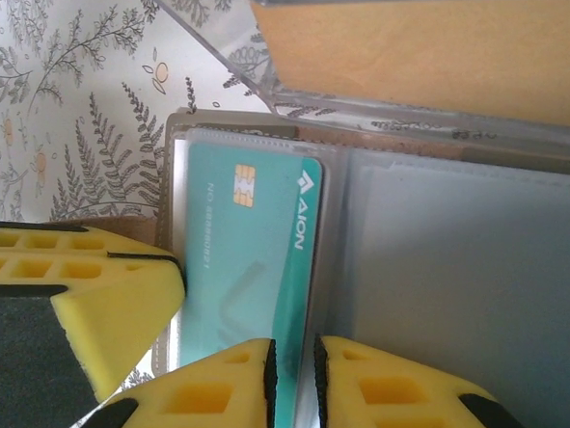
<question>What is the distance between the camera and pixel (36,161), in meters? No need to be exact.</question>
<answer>About 0.22 m.</answer>
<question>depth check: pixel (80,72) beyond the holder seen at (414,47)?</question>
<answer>Yes.</answer>
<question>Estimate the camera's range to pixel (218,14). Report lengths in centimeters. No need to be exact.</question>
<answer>About 12 cm.</answer>
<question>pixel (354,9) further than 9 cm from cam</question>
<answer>No.</answer>
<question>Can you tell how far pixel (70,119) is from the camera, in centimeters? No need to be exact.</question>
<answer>About 19 cm.</answer>
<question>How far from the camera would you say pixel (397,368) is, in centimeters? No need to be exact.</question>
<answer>About 7 cm.</answer>
